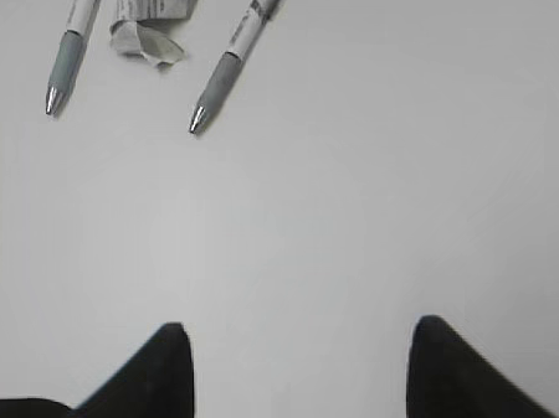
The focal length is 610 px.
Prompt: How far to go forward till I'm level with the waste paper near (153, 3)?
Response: 29.7 centimeters

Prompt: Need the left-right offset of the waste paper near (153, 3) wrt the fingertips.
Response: Left by 8.4 centimeters

